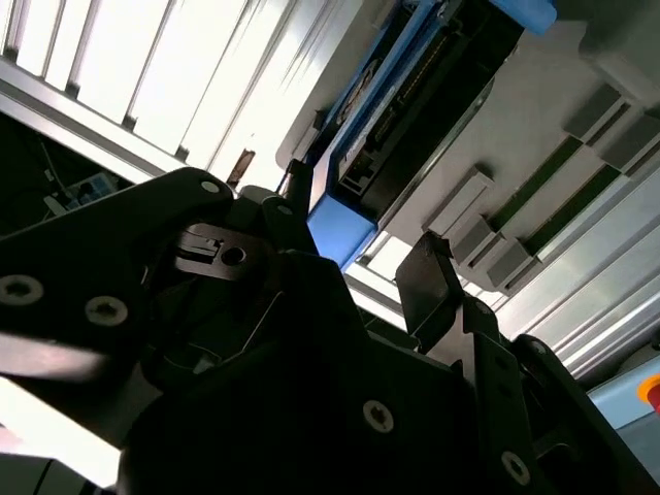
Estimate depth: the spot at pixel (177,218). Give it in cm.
It's 9 cm away.

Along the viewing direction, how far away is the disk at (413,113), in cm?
Around 12 cm.

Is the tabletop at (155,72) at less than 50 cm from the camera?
yes

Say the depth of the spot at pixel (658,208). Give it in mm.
The spot at pixel (658,208) sits about 296 mm away.

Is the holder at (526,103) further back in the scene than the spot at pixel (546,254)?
no

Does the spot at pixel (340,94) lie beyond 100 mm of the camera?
yes

